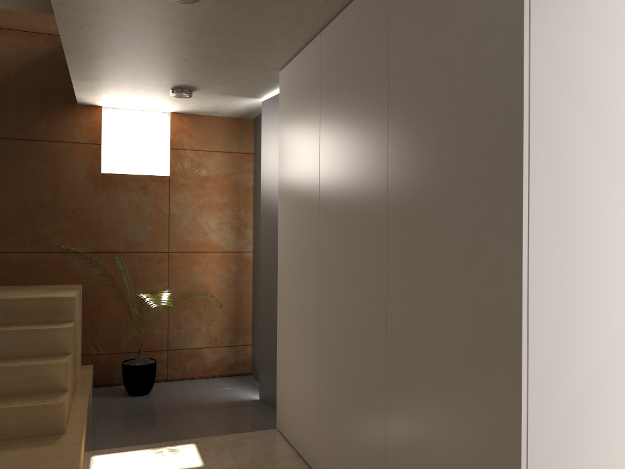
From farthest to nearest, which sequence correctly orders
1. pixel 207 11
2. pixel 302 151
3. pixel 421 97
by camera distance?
pixel 302 151 → pixel 207 11 → pixel 421 97

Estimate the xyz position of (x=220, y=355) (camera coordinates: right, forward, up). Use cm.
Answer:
(-89, 524, -117)

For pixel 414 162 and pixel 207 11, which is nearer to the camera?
pixel 414 162

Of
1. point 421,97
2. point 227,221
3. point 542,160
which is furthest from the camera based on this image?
point 227,221

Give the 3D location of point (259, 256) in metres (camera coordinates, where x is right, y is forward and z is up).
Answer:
(-0.50, 5.11, -0.21)

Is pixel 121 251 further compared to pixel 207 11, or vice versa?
pixel 121 251

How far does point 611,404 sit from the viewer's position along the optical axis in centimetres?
164

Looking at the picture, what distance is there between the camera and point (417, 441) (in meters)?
2.04

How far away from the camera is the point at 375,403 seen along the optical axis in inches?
93.1

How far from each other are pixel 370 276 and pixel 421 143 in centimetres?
67

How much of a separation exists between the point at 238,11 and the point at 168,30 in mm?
509

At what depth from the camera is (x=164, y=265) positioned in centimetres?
506

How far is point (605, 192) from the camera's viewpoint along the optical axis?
1.63m

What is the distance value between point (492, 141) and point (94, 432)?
11.1 ft

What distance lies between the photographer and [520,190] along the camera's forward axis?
60.4 inches

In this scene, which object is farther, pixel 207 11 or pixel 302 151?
pixel 302 151

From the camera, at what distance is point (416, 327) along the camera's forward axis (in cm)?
205

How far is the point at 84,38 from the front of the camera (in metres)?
3.20

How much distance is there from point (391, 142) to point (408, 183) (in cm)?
23

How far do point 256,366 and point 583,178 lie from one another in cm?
408

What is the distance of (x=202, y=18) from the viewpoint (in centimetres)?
289

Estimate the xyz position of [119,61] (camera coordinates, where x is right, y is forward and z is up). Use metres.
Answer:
(-1.29, 3.62, 1.15)

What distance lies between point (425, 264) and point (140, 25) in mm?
2111
